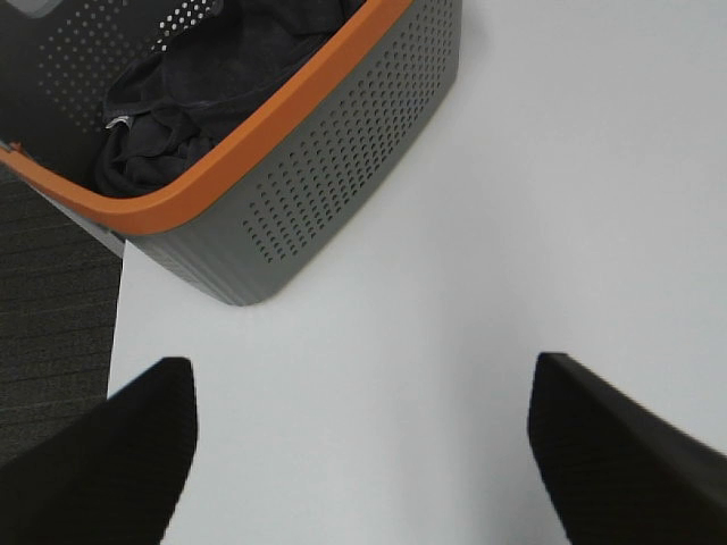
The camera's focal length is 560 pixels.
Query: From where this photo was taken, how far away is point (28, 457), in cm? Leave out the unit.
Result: 8.0
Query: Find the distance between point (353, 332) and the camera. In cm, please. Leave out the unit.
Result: 45.6
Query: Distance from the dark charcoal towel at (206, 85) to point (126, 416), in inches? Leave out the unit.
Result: 17.5
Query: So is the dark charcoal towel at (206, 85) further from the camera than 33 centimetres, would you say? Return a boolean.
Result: True
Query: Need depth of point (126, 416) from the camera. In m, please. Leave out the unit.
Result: 0.090
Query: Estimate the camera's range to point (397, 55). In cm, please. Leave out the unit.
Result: 41.0
